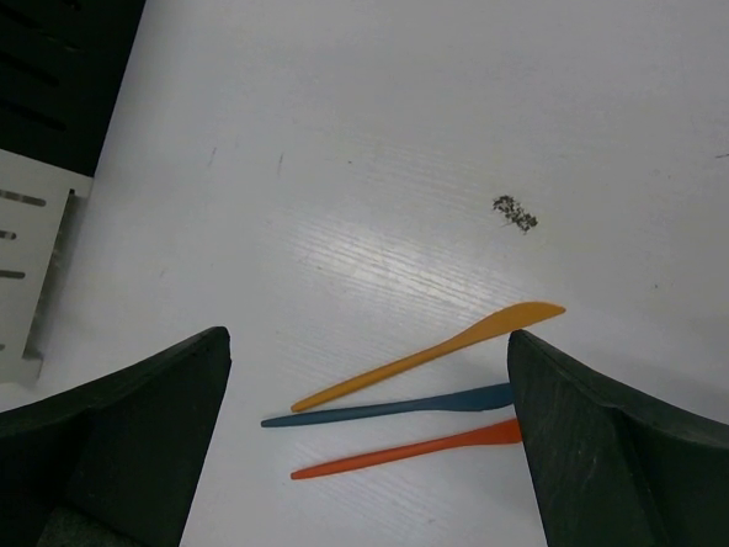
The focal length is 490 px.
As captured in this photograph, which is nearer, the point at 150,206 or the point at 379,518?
the point at 379,518

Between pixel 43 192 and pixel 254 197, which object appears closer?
pixel 254 197

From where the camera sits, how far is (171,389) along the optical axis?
0.366ft

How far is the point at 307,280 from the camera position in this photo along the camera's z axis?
1.123ft

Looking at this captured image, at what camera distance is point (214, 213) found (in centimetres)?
38.1

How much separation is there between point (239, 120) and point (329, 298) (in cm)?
16.2

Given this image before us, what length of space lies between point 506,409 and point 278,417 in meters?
0.156

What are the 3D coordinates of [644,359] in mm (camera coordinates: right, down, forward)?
(153, 47, 255)

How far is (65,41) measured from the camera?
38.7 centimetres

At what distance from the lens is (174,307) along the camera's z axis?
1.268 feet

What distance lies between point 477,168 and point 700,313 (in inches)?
5.88

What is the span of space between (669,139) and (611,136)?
0.030m

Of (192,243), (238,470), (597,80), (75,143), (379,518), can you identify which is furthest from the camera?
(75,143)

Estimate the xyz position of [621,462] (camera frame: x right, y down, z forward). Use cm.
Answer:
(4.2, 3.1, 7.6)

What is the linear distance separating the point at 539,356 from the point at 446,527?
0.707 feet

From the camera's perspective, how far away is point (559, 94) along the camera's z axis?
287 millimetres

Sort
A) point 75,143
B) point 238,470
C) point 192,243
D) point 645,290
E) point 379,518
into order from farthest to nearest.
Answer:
point 75,143 → point 192,243 → point 238,470 → point 379,518 → point 645,290

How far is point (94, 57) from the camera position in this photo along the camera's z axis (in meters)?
0.409

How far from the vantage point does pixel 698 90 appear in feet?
0.846

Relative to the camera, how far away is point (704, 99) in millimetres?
256

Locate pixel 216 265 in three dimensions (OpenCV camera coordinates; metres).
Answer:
(-0.113, -0.006, 0.375)

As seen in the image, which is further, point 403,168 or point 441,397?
point 403,168

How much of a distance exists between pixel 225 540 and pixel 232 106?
32.5 cm
